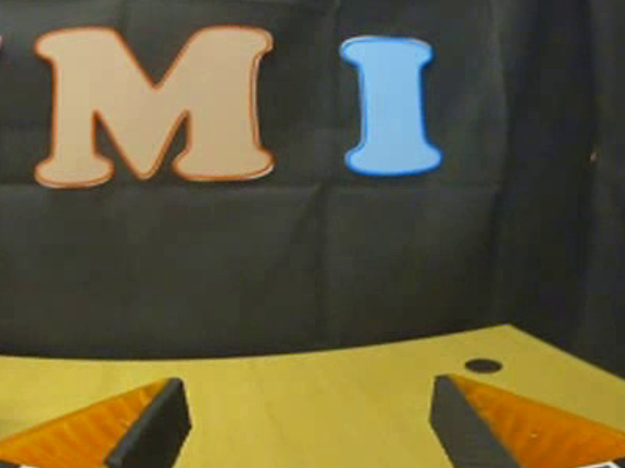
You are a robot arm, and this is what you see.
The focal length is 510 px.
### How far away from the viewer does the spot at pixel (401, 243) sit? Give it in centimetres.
Approximately 79 centimetres.

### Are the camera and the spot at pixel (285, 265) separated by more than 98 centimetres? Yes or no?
No.

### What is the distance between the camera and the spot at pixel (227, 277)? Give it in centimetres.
Somewhere near 73 centimetres.

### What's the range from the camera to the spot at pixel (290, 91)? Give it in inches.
About 28 inches from the camera.

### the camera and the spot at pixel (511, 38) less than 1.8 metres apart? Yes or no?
Yes.

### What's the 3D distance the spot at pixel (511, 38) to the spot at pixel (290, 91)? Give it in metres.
Looks like 0.45 metres.

